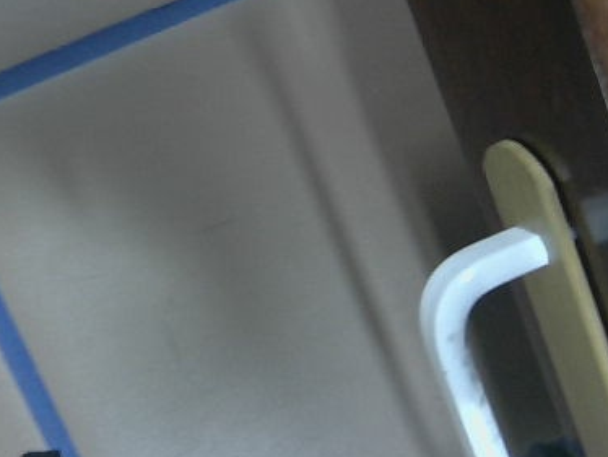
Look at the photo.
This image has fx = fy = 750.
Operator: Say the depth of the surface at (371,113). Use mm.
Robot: roughly 319 mm
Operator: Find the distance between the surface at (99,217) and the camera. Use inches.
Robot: roughly 12 in
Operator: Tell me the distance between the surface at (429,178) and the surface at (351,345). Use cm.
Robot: roughly 8 cm
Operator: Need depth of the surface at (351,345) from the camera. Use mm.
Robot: roughly 331 mm
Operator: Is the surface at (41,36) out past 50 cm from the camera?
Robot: no
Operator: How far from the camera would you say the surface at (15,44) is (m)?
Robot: roughly 0.28 m
